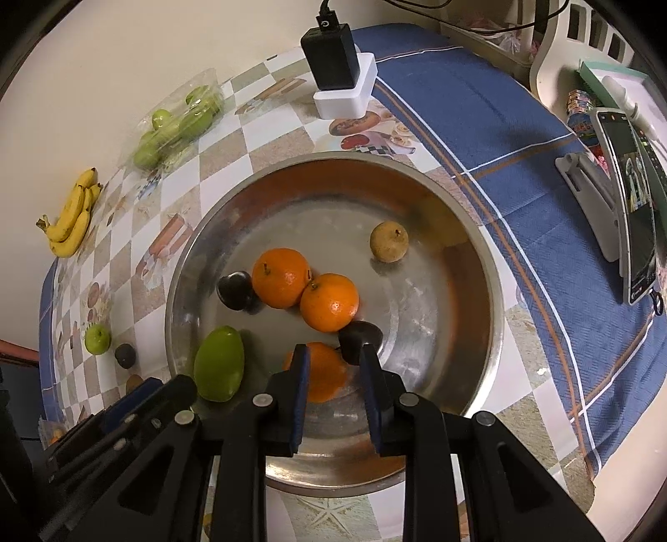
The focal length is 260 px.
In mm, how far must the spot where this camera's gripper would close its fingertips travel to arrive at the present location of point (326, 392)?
25

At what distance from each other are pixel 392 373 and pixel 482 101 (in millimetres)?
286

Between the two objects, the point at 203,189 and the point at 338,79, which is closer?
the point at 338,79

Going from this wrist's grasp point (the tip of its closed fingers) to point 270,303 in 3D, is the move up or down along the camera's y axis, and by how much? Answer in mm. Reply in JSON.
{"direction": "up", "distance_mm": 26}

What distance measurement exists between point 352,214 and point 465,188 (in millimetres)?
93

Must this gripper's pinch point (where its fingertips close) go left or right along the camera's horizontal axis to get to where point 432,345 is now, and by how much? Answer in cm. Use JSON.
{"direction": "right", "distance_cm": 6.2}

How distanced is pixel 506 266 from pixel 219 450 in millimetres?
191

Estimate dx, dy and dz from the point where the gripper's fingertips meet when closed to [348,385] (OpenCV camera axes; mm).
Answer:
(9, 27, 29)

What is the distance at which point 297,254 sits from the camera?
162 millimetres

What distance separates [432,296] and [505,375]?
0.07 metres

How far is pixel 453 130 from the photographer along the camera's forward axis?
185 millimetres

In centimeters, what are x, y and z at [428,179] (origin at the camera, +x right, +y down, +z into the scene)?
(6.1, -6.8, 14.5)

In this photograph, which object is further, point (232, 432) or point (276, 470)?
point (276, 470)

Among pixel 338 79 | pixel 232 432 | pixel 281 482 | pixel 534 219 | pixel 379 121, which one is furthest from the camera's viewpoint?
pixel 379 121

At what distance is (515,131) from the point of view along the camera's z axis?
0.554 ft

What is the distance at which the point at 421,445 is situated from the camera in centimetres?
5.6

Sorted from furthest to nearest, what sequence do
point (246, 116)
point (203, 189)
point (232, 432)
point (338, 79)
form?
point (246, 116) > point (203, 189) > point (338, 79) > point (232, 432)

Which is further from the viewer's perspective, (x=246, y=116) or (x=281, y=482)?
(x=246, y=116)

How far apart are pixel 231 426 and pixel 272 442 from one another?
0.043 ft

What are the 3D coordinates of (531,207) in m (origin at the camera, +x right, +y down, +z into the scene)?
(0.159, -0.064, 0.152)

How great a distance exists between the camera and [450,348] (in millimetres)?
143

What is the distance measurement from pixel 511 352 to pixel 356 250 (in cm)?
13.0

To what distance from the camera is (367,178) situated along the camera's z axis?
167mm

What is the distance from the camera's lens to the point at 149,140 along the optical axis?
23.2 cm

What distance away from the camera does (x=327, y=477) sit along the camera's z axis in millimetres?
123

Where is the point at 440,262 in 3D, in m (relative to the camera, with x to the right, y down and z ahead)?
(0.070, -0.016, 0.155)

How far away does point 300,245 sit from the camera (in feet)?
0.62
